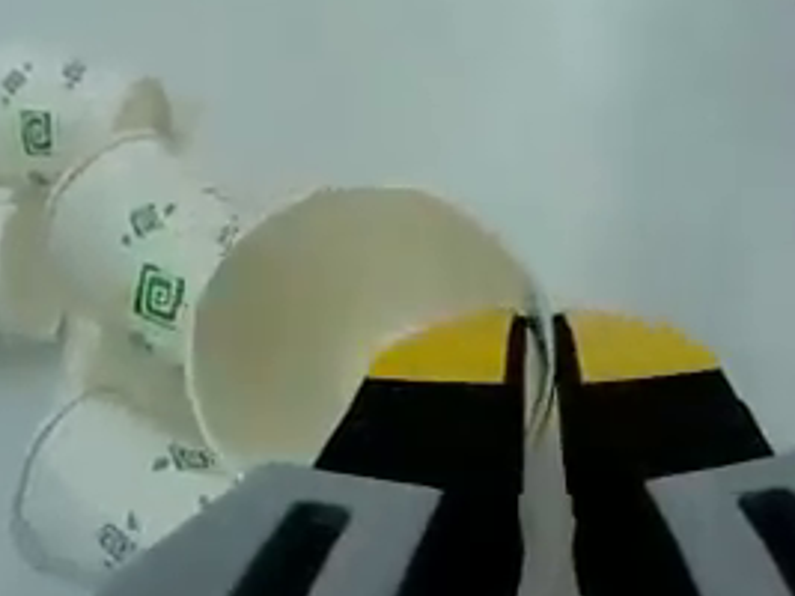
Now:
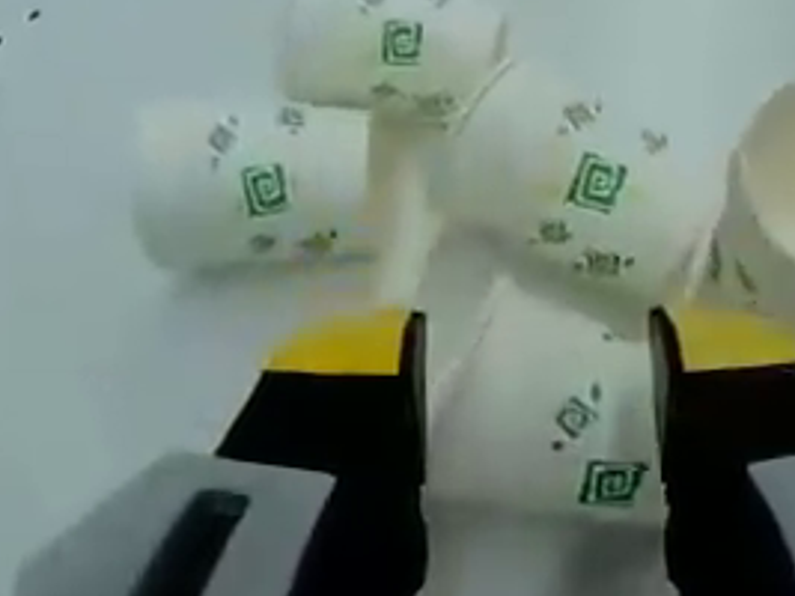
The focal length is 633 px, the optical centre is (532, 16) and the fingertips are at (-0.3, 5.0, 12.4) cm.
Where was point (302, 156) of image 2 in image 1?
out of view
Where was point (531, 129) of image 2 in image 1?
[101, 234]
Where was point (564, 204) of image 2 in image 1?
[134, 316]
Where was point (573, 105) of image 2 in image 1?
[141, 210]
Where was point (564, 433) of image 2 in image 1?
[107, 554]
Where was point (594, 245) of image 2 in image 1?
[172, 357]
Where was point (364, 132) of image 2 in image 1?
out of view
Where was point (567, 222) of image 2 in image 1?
[143, 333]
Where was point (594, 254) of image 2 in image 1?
[175, 369]
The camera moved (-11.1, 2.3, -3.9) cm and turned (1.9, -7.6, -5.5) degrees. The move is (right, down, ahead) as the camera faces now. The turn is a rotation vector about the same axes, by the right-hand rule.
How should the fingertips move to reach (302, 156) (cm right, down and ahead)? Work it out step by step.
Match in image 1: out of view, so can't triangulate
Depth ≈ 19.8 cm
Right of the camera ≈ -7.7 cm
Down from the camera ≈ 4.7 cm
Offset = (right, down, depth) − fingertips = (-7.7, 4.7, 19.8) − (-0.3, 5.0, 12.4) = (-7.4, -0.3, 7.4) cm
Would the fingertips close on that exact spot? no
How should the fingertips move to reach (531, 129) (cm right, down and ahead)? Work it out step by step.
Match in image 1: (101, 234)
Lens distortion: too large to triangulate
Depth ≈ 19.8 cm
Right of the camera = (x − centre x) × depth ÷ focal length = (531 − 532) × 19.8 ÷ 633 = 0.0 cm
Down from the camera = (y − centre y) × depth ÷ focal length = (129 − 16) × 19.8 ÷ 633 = 3.5 cm
Offset = (right, down, depth) − fingertips = (0.0, 3.5, 19.8) − (-0.3, 5.0, 12.4) = (0.3, -1.5, 7.4) cm
Would the fingertips close on that exact spot? no
